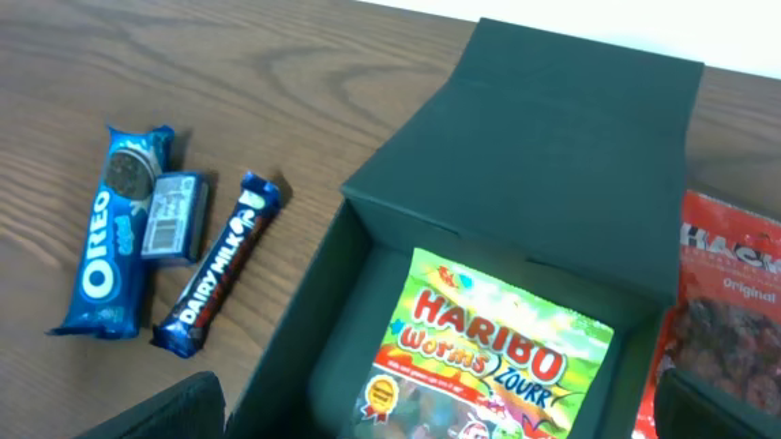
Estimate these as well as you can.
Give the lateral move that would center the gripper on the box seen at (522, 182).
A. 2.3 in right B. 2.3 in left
A
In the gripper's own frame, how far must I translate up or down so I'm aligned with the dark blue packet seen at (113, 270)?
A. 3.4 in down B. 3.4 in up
A
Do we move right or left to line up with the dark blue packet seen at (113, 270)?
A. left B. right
A
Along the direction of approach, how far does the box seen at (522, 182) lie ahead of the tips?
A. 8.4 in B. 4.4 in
A
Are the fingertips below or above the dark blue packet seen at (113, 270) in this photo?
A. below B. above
A
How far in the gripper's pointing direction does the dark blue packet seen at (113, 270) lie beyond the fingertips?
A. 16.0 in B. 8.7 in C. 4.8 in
B
